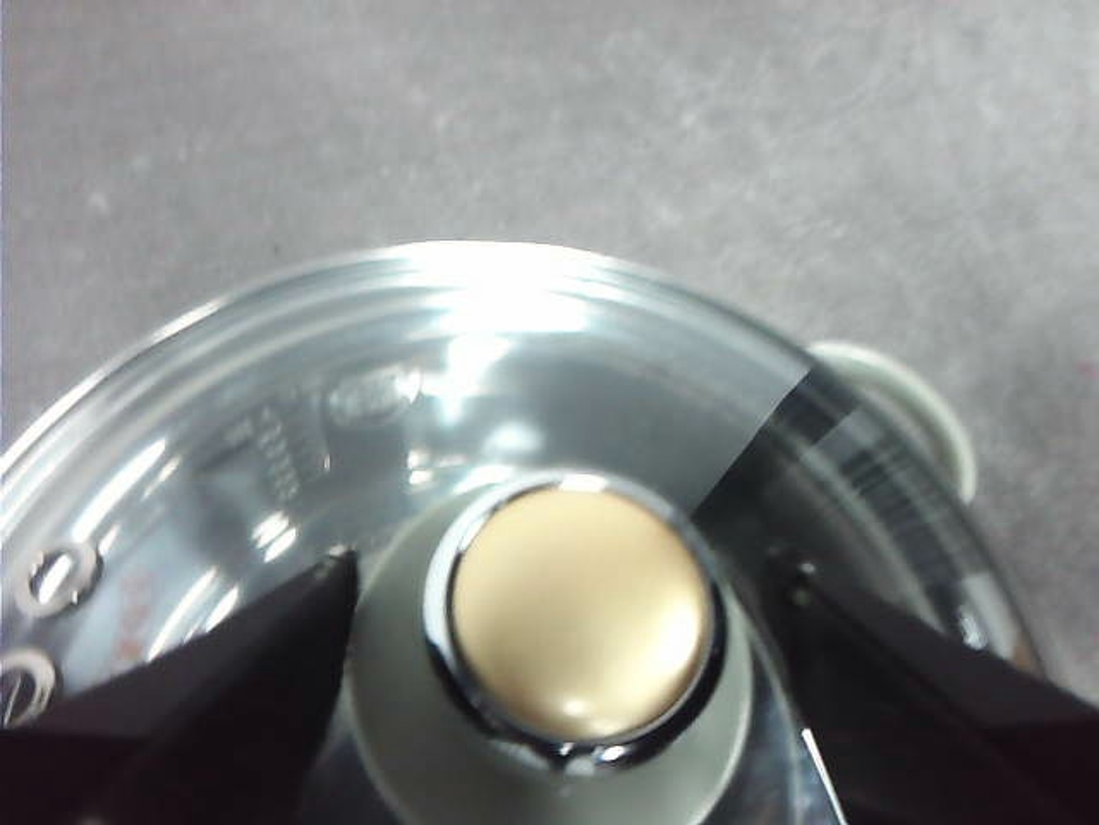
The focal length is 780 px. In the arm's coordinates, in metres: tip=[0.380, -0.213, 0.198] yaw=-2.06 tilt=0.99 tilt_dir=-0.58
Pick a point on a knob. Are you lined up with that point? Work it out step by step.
Knob: pixel (582, 624)
Spot straight below the gripper: (561, 571)
Offset right in the image ≈ 0.001 m
Offset up in the image ≈ -0.014 m
Image right, in the arm's axes = (cos(yaw), sin(yaw)) = (cos(-2.06), sin(-2.06)) = (-0.470, -0.883)
Image up, in the arm's axes = (-sin(yaw), cos(yaw)) = (0.883, -0.470)
Move = offset right × image right + offset up × image up = 0.001 × (-0.470, -0.883) + (-0.014) × (0.883, -0.470) = (-0.013, 0.006) m
Target = tip + move = (0.380, -0.213) + (-0.013, 0.006) = (0.367, -0.207) m
Length of the move = √((-0.013)² + 0.006²) = 0.014 m
Lined up (within 0.02 m)? 0.014 < 0.02, so yes
